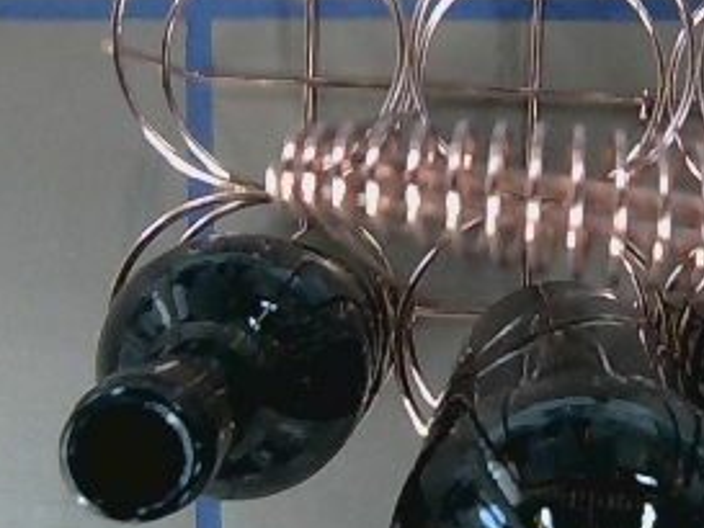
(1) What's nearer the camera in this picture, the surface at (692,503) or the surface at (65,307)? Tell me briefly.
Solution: It looks like the surface at (692,503) is nearer.
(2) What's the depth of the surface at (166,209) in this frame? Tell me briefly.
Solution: It's 489 mm away.
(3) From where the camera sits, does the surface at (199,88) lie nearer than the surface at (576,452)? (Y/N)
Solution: N
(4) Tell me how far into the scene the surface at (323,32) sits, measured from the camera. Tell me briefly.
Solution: It's 479 mm away.
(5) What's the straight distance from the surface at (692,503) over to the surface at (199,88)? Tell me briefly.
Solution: Approximately 338 mm.
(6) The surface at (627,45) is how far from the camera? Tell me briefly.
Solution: Around 467 mm.
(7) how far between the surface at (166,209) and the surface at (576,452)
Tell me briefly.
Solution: roughly 319 mm
